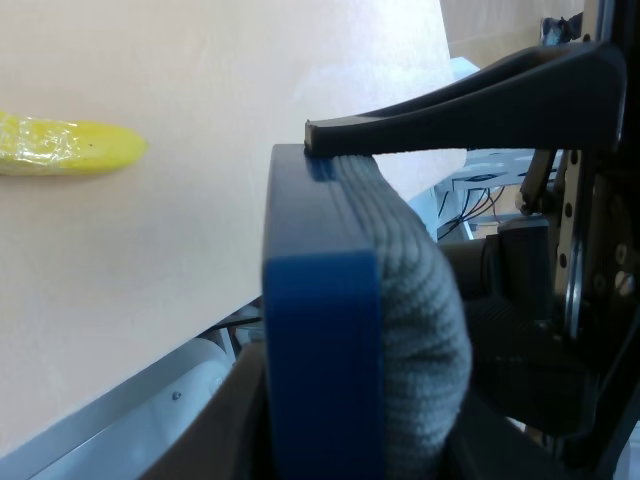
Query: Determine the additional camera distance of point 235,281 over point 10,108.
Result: 5.4 inches
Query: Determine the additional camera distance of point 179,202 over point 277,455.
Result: 14.8 inches
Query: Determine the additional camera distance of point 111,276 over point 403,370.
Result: 13.0 inches
